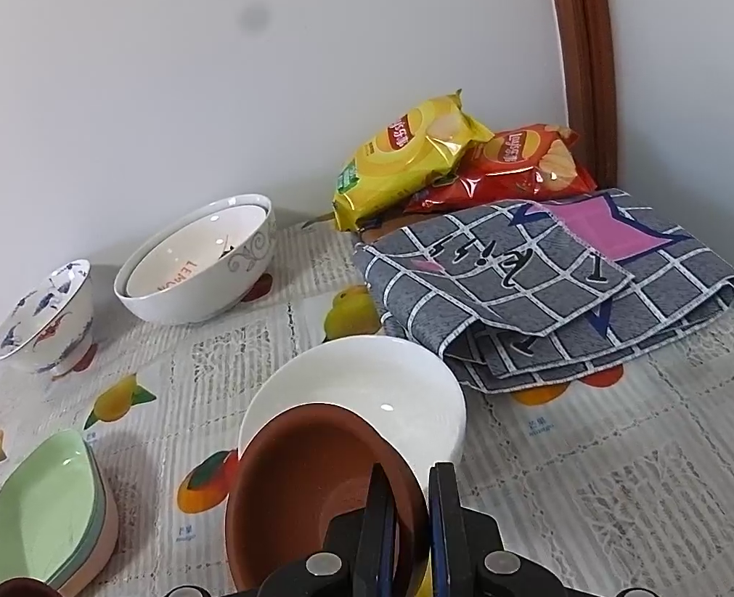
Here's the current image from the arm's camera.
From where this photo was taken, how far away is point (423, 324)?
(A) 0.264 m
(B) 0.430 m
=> A
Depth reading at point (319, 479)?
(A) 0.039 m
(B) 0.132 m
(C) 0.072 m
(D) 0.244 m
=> B
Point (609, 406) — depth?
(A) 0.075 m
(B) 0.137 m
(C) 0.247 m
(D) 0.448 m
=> C
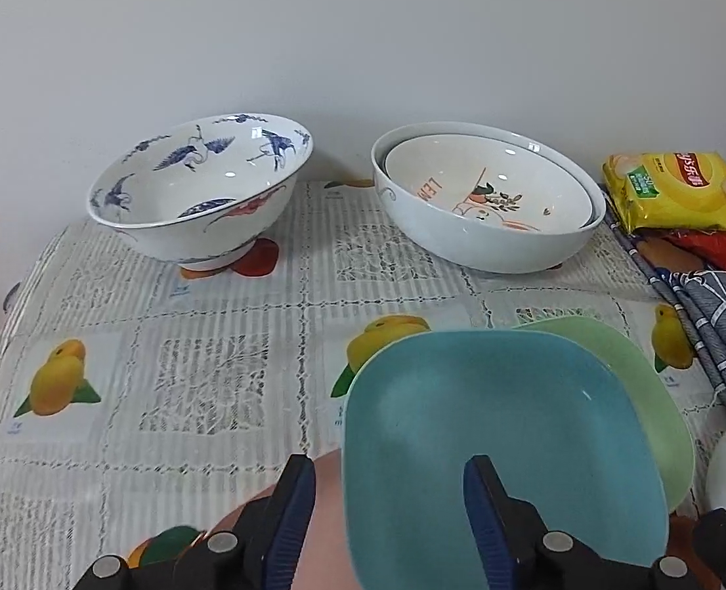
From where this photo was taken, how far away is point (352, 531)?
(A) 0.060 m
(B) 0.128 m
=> B
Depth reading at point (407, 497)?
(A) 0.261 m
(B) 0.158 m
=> B
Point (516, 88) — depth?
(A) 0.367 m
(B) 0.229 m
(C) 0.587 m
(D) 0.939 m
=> A
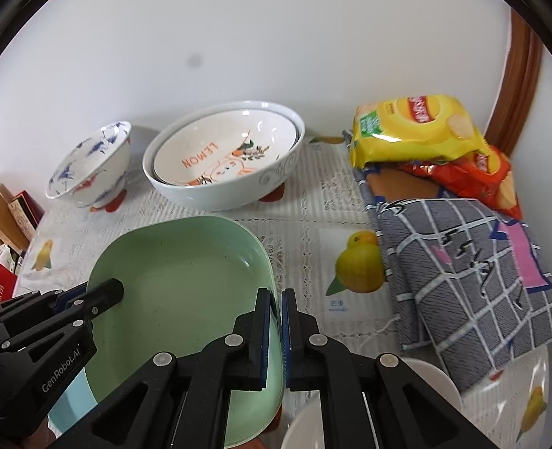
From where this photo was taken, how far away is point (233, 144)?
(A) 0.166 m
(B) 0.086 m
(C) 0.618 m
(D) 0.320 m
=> D
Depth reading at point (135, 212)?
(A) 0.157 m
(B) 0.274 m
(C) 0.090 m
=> B
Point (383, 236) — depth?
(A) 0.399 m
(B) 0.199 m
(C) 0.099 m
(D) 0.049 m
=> B
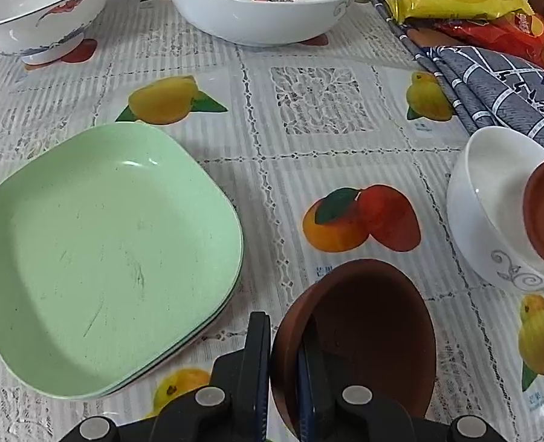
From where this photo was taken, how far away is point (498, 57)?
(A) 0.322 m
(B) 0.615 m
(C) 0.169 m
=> A
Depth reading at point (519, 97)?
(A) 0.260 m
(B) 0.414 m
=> A
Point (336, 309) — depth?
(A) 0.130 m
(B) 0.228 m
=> A
